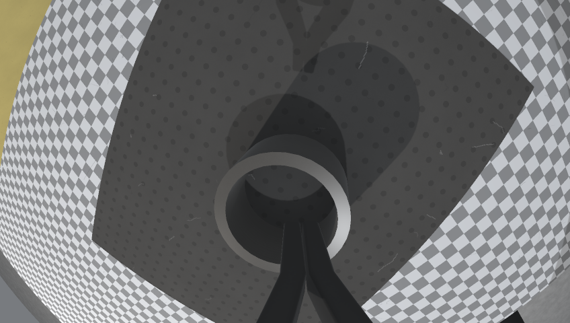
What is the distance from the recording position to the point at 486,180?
203 mm

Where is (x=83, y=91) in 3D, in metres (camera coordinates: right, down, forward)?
(-0.203, -0.071, 0.236)

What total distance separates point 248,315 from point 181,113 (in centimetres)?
22.5

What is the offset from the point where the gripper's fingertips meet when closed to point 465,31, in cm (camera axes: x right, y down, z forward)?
(12.8, -12.7, 5.2)

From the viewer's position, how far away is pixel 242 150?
0.229 meters

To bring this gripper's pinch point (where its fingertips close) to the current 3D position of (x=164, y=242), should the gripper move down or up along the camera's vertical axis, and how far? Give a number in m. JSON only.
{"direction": "down", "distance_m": 0.054}

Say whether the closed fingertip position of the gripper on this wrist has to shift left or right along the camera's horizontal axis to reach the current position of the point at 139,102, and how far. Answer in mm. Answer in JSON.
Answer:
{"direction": "left", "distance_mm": 135}

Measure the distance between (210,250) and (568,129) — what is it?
36.4 centimetres

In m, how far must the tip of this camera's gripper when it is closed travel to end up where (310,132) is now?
0.110

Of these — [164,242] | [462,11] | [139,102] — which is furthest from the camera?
[164,242]

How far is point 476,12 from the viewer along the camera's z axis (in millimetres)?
164

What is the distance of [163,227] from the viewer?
0.268 m

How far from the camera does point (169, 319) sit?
0.321 meters

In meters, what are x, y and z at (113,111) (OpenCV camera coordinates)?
(-0.162, -0.047, 0.237)

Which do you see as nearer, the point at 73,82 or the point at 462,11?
the point at 462,11

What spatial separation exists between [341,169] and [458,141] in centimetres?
9.8

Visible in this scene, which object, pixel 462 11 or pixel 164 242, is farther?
pixel 164 242

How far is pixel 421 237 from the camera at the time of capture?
8.99 inches

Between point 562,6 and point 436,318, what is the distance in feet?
1.104

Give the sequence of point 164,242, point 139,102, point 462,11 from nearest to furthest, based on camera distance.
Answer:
point 462,11 < point 139,102 < point 164,242

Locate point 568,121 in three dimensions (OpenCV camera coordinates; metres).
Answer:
(0.257, -0.036, 0.171)

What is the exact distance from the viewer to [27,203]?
0.313m

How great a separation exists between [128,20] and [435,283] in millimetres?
378

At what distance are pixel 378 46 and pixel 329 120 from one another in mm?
66

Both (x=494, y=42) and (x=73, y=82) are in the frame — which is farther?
(x=73, y=82)

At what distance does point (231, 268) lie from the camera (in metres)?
0.270

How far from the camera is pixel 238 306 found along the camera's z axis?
28.8 centimetres
